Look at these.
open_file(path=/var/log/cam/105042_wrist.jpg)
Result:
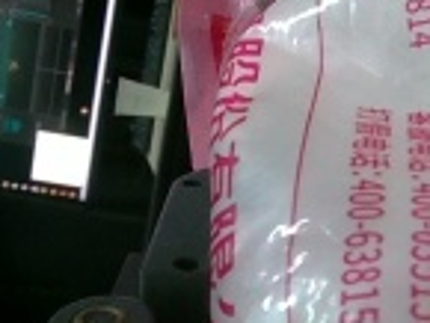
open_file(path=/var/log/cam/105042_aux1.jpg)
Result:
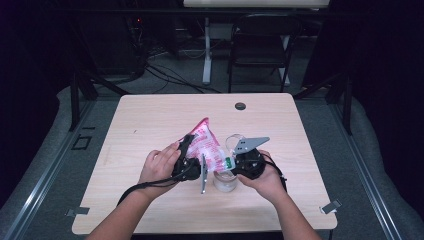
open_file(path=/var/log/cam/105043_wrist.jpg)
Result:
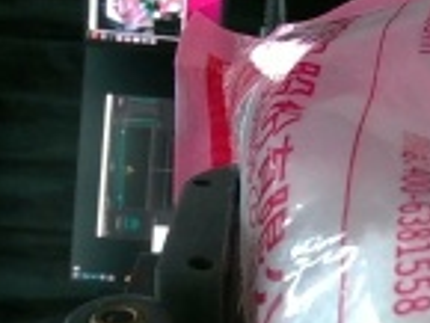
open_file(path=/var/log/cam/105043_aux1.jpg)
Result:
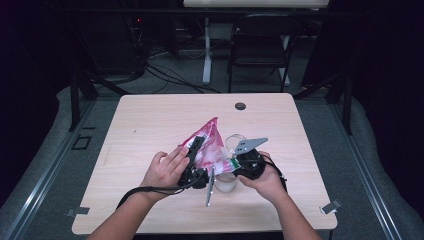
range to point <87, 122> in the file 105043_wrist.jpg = 190 cm
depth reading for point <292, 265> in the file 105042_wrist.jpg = 8 cm
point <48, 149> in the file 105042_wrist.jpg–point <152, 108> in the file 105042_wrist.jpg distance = 52 cm
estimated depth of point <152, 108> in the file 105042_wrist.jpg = 140 cm
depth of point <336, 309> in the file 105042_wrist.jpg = 7 cm
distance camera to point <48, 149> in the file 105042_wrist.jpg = 181 cm
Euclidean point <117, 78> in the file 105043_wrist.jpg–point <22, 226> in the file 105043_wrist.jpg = 72 cm
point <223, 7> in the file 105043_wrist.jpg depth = 191 cm
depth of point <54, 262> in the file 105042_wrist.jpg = 209 cm
